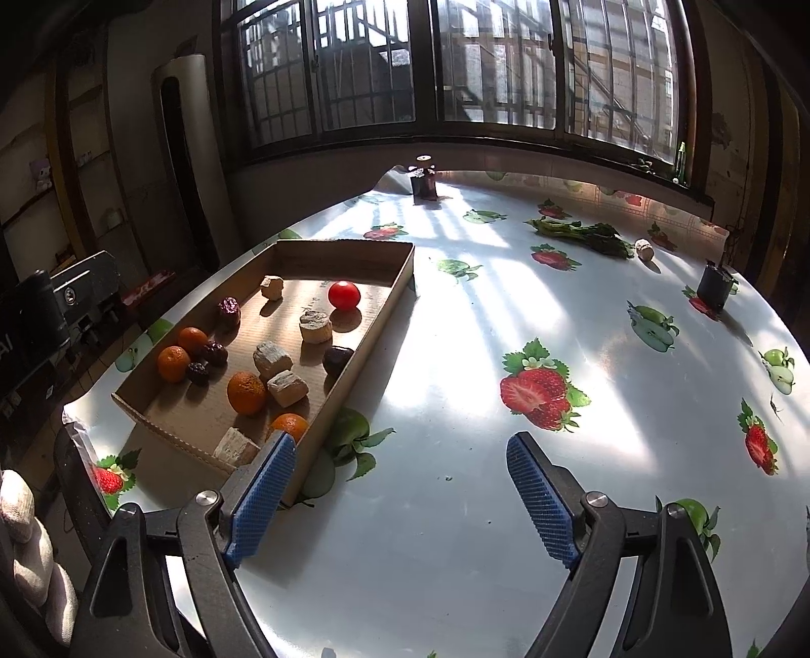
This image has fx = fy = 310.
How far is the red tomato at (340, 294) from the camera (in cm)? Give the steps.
Actual span: about 3.2 cm
Edge pixels: (328, 290), (358, 300)
Span in the image = sqrt((358 - 328)^2 + (300 - 290)^2) = 32 px
Depth = focal length * actual span / span in the image = 310 * 3.2 / 32 = 31.0 cm
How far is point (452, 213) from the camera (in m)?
0.542
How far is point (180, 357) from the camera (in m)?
0.237
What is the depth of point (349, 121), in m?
1.390
